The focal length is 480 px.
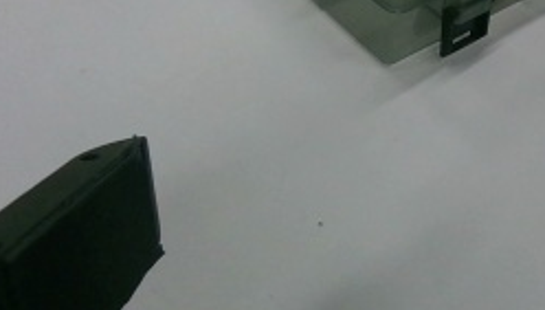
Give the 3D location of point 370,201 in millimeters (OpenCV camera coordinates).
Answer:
(36, 17, 172)

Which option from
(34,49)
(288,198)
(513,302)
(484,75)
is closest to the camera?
(513,302)

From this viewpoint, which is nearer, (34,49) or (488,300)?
(488,300)

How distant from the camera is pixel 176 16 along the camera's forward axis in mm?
241

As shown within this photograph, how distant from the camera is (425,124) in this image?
0.626 feet

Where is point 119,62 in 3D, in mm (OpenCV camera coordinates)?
(-67, -42, 224)

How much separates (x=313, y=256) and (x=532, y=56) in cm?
14.6

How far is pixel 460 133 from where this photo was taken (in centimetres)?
18.7

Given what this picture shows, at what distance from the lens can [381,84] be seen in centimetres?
20.5

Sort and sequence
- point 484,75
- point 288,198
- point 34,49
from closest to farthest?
point 288,198 < point 484,75 < point 34,49

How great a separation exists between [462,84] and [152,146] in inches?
5.25

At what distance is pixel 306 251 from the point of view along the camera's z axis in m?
0.163

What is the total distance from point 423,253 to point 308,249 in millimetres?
39

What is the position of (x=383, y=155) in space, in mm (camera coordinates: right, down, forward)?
(44, 0, 183)

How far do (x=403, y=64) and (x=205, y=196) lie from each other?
10.6 centimetres

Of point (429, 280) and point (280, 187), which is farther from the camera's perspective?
point (280, 187)

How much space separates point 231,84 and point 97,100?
0.180 feet

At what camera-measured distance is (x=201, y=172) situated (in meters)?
0.185

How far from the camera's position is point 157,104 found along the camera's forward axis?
0.207 metres

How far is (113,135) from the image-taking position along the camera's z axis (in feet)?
0.651

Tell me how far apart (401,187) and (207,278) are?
0.243 feet

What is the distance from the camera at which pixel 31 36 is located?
23.8 centimetres

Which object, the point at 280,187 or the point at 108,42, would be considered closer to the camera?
the point at 280,187
